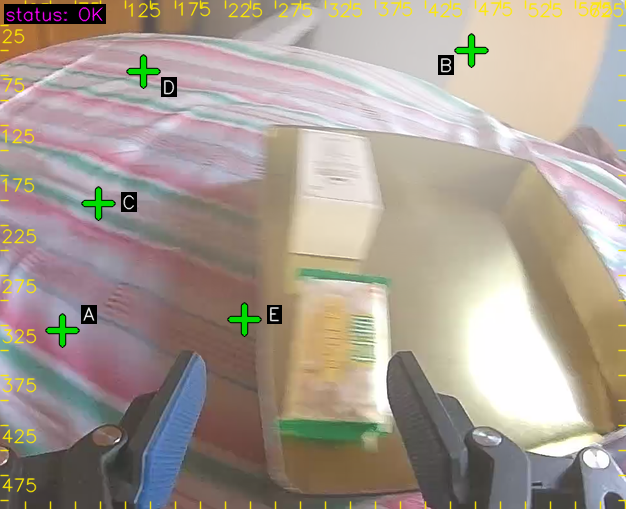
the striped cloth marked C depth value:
29.2 cm
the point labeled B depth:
86.3 cm
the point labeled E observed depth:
24.5 cm
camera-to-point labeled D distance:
46.8 cm
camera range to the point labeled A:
21.0 cm
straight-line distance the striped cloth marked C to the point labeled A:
12.4 cm
